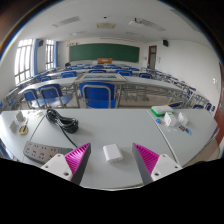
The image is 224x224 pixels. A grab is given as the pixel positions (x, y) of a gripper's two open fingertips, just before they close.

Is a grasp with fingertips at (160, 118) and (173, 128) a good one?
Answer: No

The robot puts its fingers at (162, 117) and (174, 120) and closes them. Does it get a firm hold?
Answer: Yes

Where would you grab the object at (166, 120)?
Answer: [[163, 116], [175, 124]]

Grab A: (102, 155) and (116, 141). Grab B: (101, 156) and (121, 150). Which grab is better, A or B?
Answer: B

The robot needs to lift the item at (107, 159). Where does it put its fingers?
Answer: [[101, 156], [122, 151]]

